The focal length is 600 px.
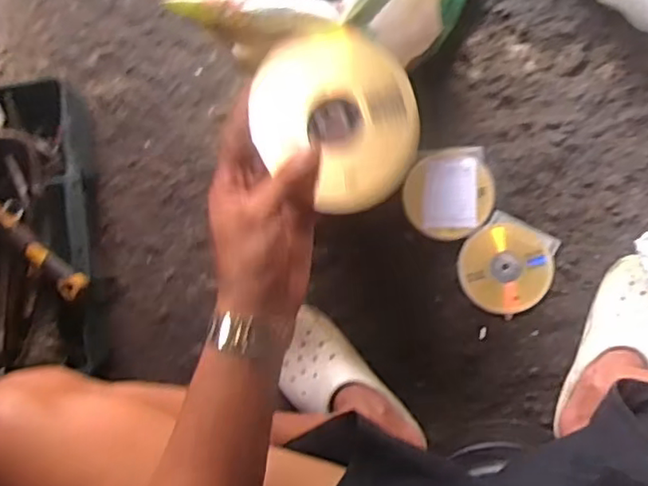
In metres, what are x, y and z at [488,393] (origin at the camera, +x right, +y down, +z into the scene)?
(0.220, 0.203, 0.796)

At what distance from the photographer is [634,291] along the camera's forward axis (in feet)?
2.358

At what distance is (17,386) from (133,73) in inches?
23.07

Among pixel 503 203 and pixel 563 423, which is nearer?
pixel 563 423

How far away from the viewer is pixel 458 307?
80.0 centimetres

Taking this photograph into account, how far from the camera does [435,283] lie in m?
0.805

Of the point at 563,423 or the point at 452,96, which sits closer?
the point at 563,423

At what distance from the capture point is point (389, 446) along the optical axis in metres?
0.532

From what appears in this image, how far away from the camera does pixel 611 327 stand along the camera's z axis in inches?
28.31

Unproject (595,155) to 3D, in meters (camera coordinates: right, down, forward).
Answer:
(0.358, -0.115, 0.778)

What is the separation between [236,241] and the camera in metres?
0.396

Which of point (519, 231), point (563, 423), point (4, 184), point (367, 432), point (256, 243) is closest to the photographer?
point (256, 243)

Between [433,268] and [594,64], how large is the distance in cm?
34.1

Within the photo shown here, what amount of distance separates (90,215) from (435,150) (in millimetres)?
490

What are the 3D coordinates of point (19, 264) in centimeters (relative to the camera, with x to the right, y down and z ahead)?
(-42.1, 3.0, 84.0)

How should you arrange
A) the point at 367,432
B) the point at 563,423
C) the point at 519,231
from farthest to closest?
the point at 519,231, the point at 563,423, the point at 367,432

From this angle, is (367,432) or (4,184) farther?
(4,184)

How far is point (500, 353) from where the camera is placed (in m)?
0.791

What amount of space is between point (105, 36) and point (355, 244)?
488 mm

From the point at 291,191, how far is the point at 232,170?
0.151 feet

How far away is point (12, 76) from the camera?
36.18 inches

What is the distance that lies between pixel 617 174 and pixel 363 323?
0.387 meters

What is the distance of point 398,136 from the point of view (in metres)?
0.408
